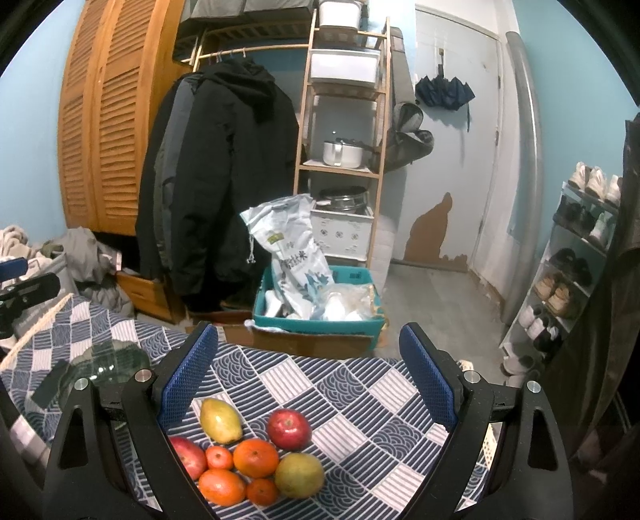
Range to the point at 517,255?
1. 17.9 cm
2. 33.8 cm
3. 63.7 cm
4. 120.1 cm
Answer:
4
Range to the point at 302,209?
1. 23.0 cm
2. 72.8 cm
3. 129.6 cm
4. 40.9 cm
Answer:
2
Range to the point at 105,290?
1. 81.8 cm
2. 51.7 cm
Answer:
1
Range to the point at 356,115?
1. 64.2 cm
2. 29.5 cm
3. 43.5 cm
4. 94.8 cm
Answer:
4
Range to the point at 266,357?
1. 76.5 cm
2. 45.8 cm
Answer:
2
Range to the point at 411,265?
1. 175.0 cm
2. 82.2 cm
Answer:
1
